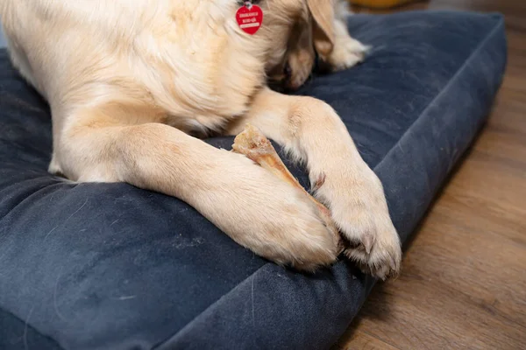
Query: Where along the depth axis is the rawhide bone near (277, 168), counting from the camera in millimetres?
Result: About 763 millimeters.
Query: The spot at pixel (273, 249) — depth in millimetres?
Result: About 698 millimeters.
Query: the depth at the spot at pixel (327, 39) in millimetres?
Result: About 1009 millimeters.
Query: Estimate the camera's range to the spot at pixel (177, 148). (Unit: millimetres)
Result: About 746 millimeters.
